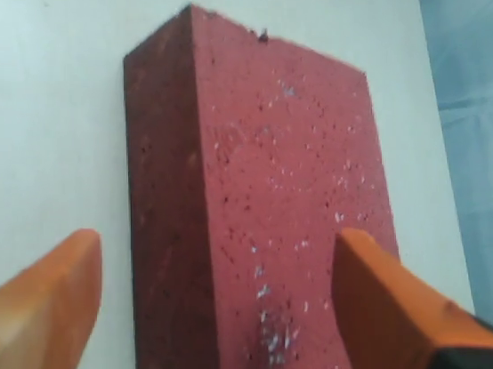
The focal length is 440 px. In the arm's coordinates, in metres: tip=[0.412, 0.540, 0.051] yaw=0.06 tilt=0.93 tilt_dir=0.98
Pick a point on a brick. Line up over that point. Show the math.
Brick: pixel (278, 183)
Where the gripper would land: (111, 272)
Error right in the image ≈ 0.037 m
Error up in the image ≈ 0.031 m
Image right, in the arm's axes = (cos(yaw), sin(yaw)) = (cos(0.06), sin(0.06)) = (0.998, 0.060)
Image up, in the arm's axes = (-sin(yaw), cos(yaw)) = (-0.060, 0.998)
Move = error right * image right + error up * image up = 0.037 * (0.998, 0.060) + 0.031 * (-0.060, 0.998) = (0.035, 0.033) m
Goal = tip + move = (0.412, 0.540) + (0.035, 0.033) = (0.447, 0.573) m
Length of the move = sqrt(0.035^2 + 0.033^2) = 0.048 m
Lined up before the move (within 0.02 m)? 0.048 >= 0.02, so no
